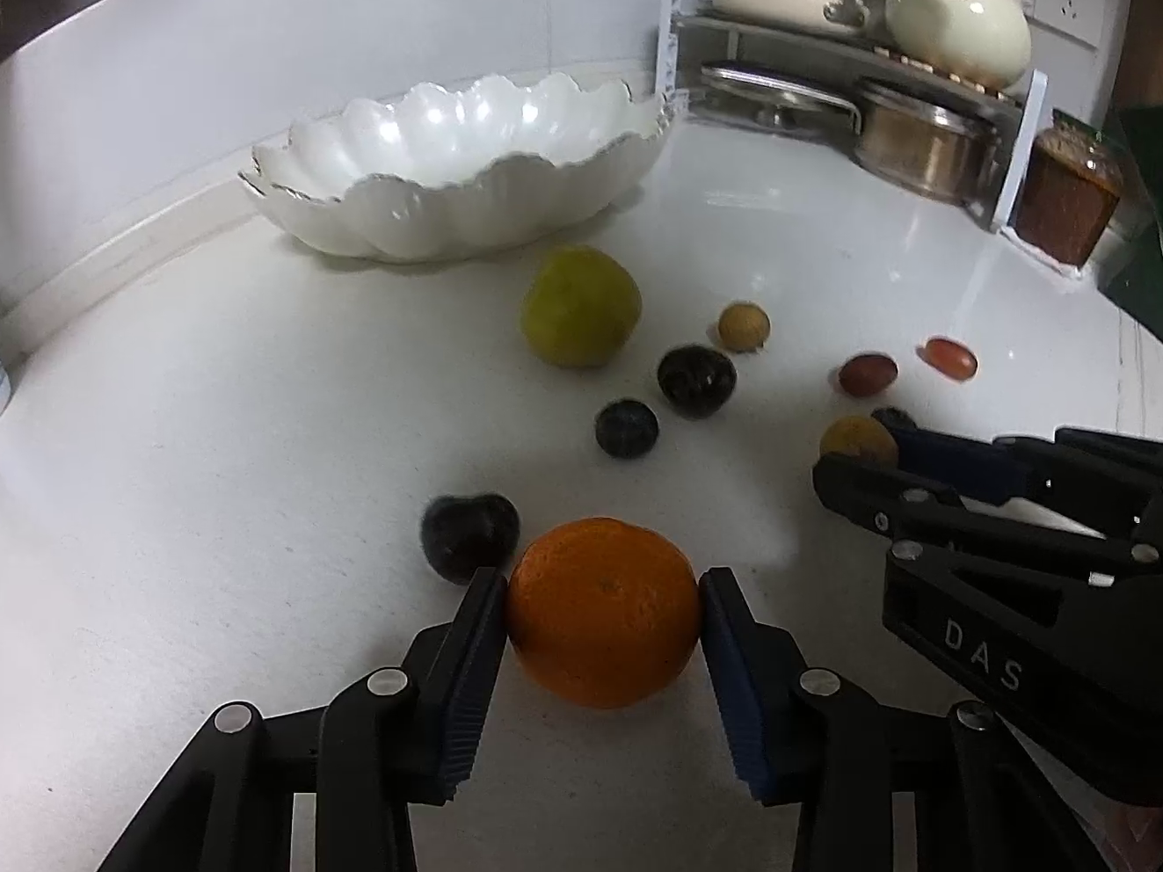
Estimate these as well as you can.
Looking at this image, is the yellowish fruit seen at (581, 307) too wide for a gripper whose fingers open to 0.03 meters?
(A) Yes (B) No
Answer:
A
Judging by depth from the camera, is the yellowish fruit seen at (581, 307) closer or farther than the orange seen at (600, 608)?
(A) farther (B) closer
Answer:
A
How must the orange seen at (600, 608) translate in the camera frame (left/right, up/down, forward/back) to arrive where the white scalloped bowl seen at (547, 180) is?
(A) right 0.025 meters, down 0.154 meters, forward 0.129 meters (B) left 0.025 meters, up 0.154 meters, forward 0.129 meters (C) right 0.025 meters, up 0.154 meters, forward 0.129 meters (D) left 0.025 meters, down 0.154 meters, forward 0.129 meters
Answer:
B
